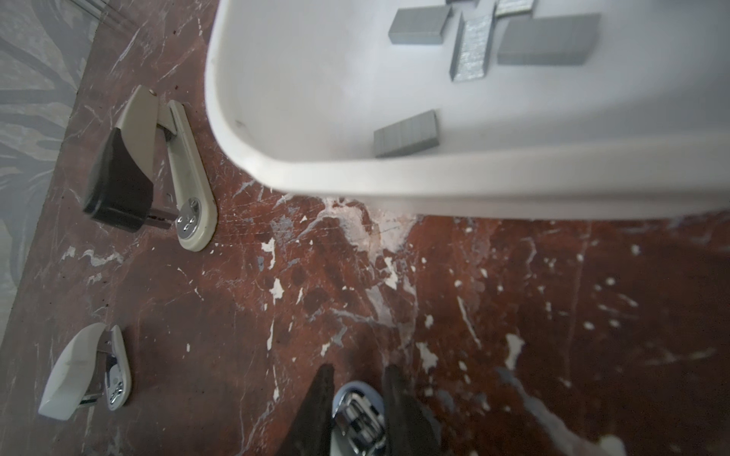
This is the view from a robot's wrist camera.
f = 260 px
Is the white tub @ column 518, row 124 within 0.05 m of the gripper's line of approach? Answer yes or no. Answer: no
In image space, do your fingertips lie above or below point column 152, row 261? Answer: below
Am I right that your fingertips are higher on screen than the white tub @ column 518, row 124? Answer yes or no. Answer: no
